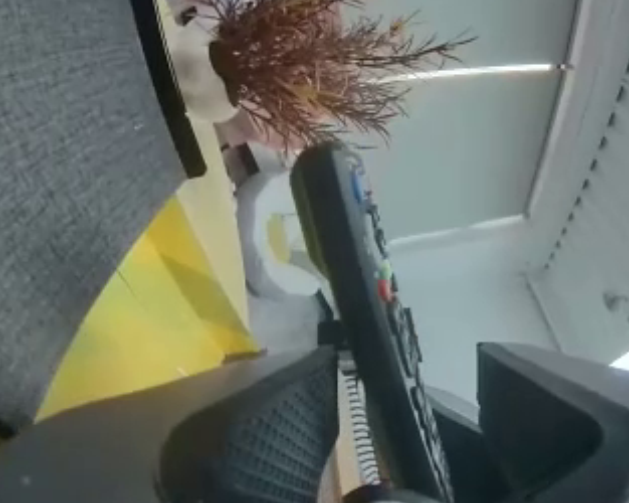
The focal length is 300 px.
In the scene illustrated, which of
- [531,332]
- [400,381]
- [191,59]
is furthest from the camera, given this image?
[531,332]

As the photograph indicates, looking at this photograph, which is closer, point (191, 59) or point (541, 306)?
point (191, 59)

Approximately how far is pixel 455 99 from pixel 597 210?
1652 mm

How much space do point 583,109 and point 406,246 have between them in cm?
206.1

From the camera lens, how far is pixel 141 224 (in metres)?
0.179

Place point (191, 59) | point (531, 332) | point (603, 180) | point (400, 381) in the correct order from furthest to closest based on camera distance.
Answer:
point (531, 332)
point (603, 180)
point (191, 59)
point (400, 381)

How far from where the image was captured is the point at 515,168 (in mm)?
2229

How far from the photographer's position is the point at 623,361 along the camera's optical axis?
142.2cm

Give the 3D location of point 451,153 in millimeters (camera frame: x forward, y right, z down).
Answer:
(2180, 1075, -783)

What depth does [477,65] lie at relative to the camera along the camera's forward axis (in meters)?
1.583

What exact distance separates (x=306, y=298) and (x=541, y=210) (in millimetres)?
2512

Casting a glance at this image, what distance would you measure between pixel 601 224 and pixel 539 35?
5.645 ft

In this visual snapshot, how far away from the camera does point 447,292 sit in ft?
11.104

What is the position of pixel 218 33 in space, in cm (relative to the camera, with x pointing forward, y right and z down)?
(23.6, -9.8, -18.5)

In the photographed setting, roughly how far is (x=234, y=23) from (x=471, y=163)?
2490mm

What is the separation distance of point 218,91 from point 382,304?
0.261 metres

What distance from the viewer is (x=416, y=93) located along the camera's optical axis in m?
1.814

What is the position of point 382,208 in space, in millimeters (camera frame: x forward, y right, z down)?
(2678, 602, -385)

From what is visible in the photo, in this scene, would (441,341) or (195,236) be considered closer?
(195,236)

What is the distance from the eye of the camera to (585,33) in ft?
3.664

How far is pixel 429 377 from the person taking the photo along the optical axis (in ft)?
9.803

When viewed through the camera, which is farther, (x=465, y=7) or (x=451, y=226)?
(x=451, y=226)

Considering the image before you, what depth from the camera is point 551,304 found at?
2818mm
